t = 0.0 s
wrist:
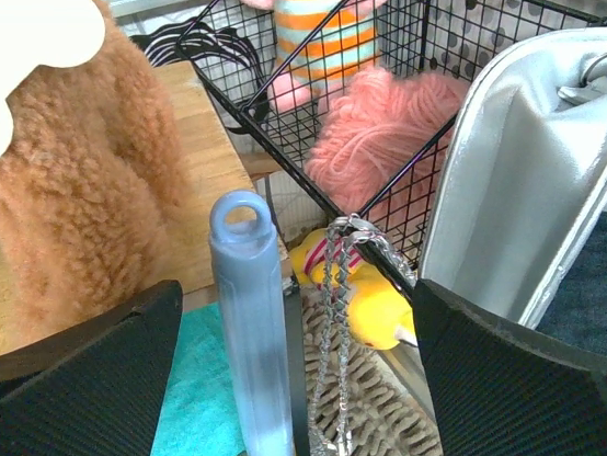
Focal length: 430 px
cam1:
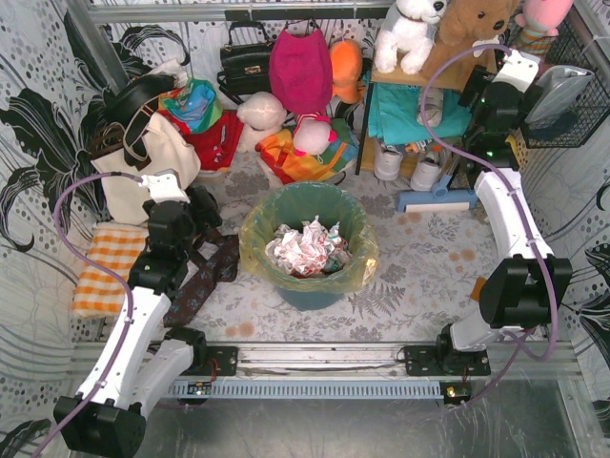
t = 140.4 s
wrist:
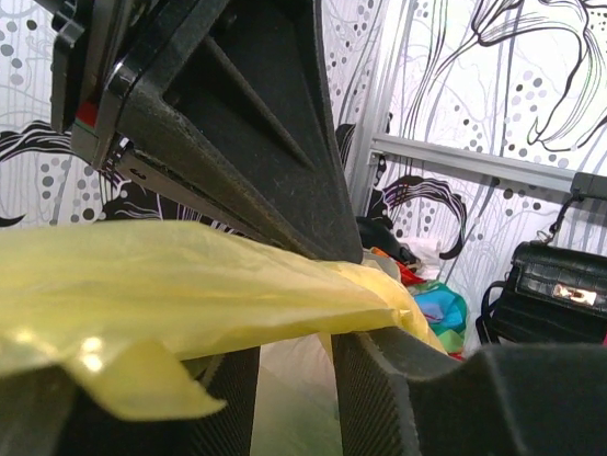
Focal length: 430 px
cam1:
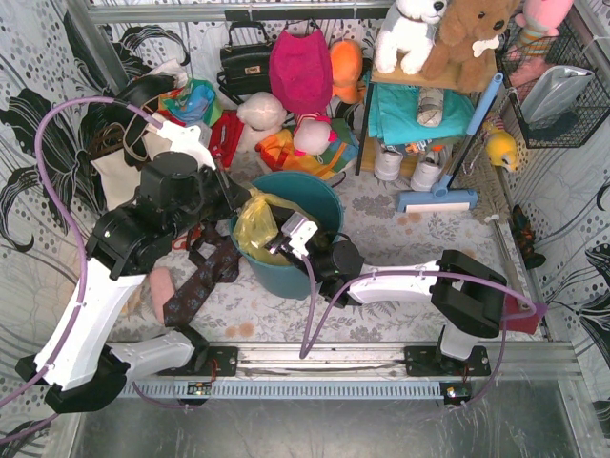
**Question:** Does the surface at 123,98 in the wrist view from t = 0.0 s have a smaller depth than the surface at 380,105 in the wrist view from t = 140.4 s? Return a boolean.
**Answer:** true

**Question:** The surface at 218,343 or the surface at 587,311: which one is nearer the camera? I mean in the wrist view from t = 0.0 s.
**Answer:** the surface at 587,311

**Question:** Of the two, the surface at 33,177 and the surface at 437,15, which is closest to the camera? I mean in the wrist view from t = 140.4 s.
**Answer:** the surface at 33,177

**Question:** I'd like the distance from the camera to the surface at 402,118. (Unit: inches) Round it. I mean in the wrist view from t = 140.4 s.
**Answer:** 30 inches

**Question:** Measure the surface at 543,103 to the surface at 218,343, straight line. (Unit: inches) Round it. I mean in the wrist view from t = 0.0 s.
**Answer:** 9 inches

